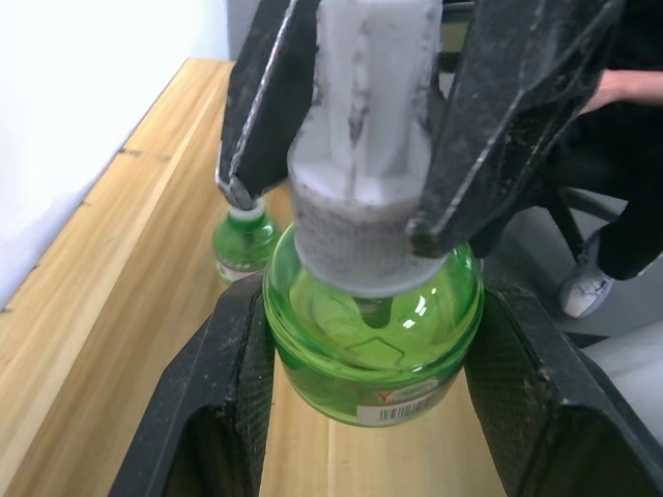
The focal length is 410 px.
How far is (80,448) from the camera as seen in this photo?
0.683 feet

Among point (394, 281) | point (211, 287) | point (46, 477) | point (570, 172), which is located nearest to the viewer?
point (394, 281)

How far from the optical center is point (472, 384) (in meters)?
0.084

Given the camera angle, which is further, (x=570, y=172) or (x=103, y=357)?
(x=570, y=172)

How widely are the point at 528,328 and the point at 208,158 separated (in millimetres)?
381

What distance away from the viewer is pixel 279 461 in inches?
8.41

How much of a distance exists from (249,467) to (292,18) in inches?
2.72

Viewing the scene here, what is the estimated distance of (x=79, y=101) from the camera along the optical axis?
0.341 m

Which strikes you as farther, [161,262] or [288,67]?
[161,262]

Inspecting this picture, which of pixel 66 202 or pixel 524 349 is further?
pixel 66 202

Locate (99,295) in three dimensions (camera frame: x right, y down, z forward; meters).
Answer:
(-0.157, 0.033, 0.276)

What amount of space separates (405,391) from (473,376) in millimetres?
20

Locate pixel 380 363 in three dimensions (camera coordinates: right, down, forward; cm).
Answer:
(0.8, 1.9, 6.7)

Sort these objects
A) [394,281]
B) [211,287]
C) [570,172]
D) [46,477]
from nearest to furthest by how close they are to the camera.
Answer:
[394,281], [46,477], [211,287], [570,172]

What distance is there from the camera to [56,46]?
1.011ft

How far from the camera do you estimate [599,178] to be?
84.8 centimetres

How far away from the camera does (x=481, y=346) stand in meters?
0.079

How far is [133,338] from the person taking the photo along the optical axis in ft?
0.839

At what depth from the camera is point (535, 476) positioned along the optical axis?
0.062m

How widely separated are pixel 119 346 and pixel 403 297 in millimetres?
239

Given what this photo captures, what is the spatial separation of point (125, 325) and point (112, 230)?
96 millimetres

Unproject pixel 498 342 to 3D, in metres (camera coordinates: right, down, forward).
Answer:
(0.030, 0.017, 0.072)

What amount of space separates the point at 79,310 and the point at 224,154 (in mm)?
259
